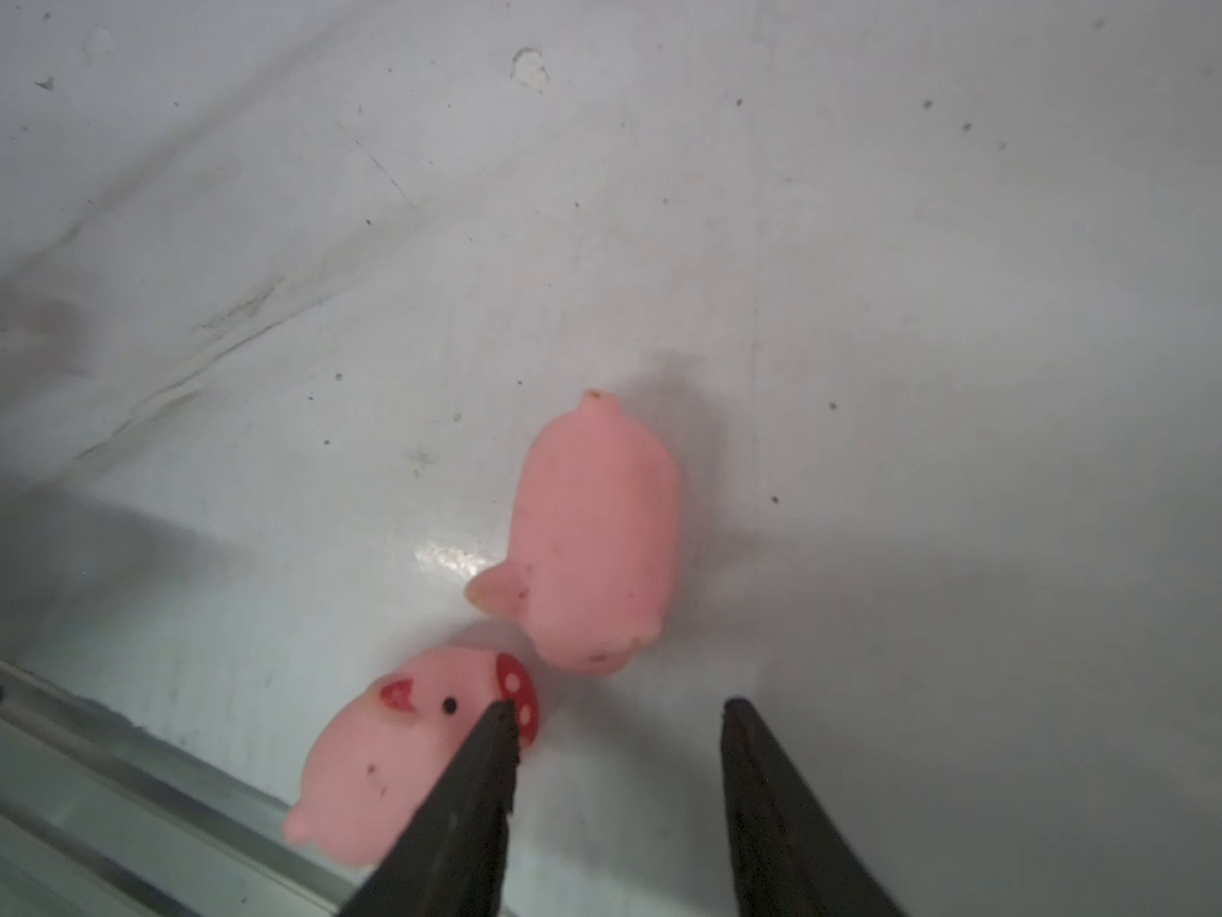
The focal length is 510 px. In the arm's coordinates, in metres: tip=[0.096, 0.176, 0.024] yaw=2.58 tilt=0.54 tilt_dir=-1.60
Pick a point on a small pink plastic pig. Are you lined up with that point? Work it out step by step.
Small pink plastic pig: at (580, 584)
Spot straight below the gripper: (629, 688)
Offset right in the picture ≈ -0.002 m
Offset up in the picture ≈ 0.028 m
Picture right, in the arm's axes = (cos(yaw), sin(yaw)) = (cos(2.58), sin(2.58)) = (-0.846, 0.533)
Picture up, in the arm's axes = (-sin(yaw), cos(yaw)) = (-0.533, -0.846)
Move = offset right × picture right + offset up × picture up = -0.002 × (-0.846, 0.533) + 0.028 × (-0.533, -0.846) = (-0.013, -0.025) m
New position = tip + move = (0.096, 0.176) + (-0.013, -0.025) = (0.083, 0.151) m
Length of the move = √((-0.013)² + (-0.025)²) = 0.028 m
Lined up (within 0.02 m)? 0.028 ≥ 0.02, so no
